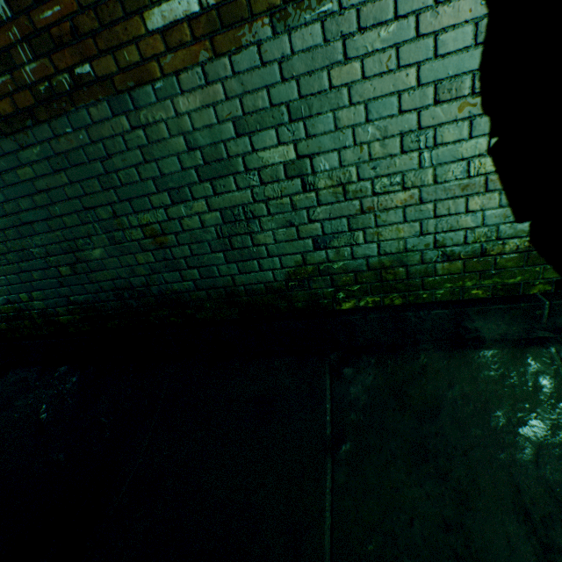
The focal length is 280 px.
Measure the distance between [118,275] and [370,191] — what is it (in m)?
1.96

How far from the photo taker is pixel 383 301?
1.88m

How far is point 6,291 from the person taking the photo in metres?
2.59

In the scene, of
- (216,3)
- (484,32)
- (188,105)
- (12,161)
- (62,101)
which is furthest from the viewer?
(12,161)

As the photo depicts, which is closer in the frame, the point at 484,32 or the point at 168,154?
the point at 484,32

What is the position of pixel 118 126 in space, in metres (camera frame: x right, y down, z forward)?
(-0.98, -0.93, 1.69)

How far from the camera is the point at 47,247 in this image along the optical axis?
2.25 metres

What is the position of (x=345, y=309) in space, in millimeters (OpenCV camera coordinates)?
(449, 199, 1955)

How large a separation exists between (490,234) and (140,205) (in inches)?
85.3

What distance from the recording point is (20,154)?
6.25 feet

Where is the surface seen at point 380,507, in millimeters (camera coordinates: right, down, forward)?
(476, 1081, 1343)

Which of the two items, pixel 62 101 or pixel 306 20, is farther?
pixel 62 101

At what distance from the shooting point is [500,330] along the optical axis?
1.69 m

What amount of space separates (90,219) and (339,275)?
5.99 feet

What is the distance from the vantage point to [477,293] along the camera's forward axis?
1729 mm

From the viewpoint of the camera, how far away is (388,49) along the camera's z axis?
129 cm

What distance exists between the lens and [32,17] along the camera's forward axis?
1491 mm

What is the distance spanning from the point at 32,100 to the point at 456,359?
300 centimetres

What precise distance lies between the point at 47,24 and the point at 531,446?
10.7 ft

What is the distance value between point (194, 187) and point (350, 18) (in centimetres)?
116

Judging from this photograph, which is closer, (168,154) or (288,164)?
(288,164)

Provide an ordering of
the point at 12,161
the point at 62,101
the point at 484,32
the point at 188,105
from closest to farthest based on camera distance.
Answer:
the point at 484,32
the point at 188,105
the point at 62,101
the point at 12,161

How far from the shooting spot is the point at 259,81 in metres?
1.44
